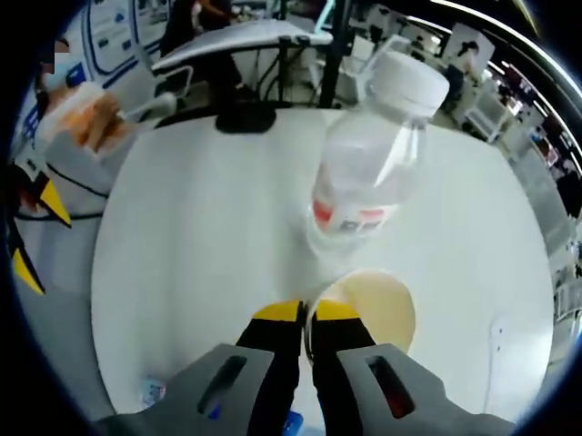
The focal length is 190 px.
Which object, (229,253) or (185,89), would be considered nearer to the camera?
(229,253)

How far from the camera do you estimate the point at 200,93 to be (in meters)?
1.17

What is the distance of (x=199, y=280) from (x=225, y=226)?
6.3cm

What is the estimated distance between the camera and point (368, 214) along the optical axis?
10.0cm

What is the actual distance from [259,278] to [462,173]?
16.50 inches

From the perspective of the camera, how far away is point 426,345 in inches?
5.52

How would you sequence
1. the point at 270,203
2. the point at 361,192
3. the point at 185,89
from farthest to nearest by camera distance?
the point at 185,89 → the point at 270,203 → the point at 361,192

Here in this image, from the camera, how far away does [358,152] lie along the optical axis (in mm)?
82

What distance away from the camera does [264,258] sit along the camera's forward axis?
0.18 meters

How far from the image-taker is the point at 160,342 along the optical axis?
0.397 feet

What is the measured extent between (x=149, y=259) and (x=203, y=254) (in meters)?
0.07

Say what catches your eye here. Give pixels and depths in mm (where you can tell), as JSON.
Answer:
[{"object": "cup", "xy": [382, 313]}, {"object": "bottle", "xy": [367, 173], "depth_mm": 82}]

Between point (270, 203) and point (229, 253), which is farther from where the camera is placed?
point (270, 203)

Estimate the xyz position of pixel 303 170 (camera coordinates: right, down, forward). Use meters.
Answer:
(0.004, -0.054, 0.240)

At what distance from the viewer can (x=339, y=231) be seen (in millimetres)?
121

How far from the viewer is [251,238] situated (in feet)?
0.62

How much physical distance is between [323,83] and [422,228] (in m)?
0.39

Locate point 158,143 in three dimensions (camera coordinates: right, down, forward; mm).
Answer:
(-244, -119, 252)
